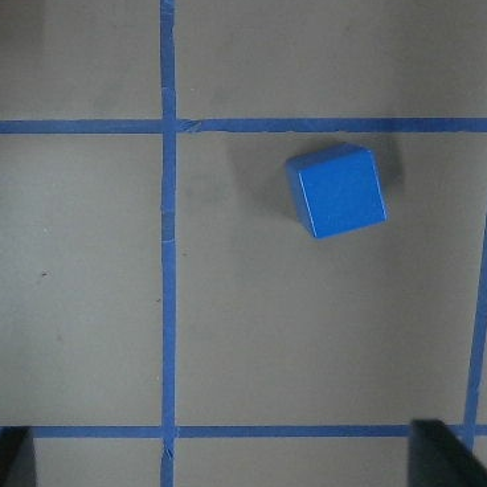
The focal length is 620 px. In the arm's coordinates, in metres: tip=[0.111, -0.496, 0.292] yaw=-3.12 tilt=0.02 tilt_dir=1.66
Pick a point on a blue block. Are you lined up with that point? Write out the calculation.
Blue block: at (335, 185)
Going straight down, the gripper lands at: (188, 240)
Offset right in the image ≈ 0.093 m
Offset up in the image ≈ 0.042 m
Image right, in the arm's axes = (cos(yaw), sin(yaw)) = (cos(-3.12), sin(-3.12)) = (-1.000, -0.022)
Image up, in the arm's axes = (-sin(yaw), cos(yaw)) = (0.022, -1.000)
Move = offset right · image right + offset up · image up = 0.093 · (-1.000, -0.022) + 0.042 · (0.022, -1.000) = (-0.092, -0.044) m
New position = tip + move = (0.111, -0.496) + (-0.092, -0.044) = (0.019, -0.540) m
Distance to move = √((-0.092)² + (-0.044)²) = 0.102 m
Lined up (within 0.02 m)? 0.102 ≥ 0.02, so no
